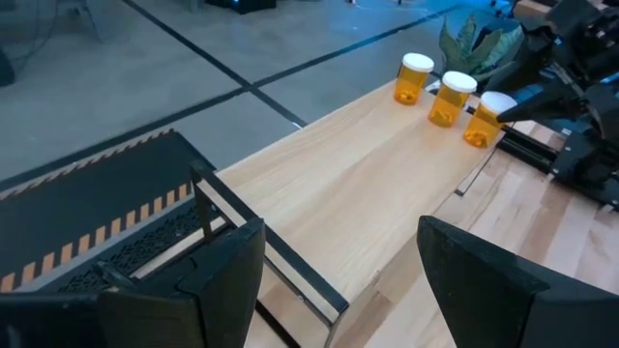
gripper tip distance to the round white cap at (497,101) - 38.7 centimeters
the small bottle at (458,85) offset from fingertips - right by 18.5 centimeters, then up by 2.8 centimeters, then forward by 33.9 centimeters
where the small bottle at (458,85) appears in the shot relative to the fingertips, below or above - above
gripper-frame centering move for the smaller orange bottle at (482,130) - right by 22.0 centimeters, then down by 3.0 centimeters
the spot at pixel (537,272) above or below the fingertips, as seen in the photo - below
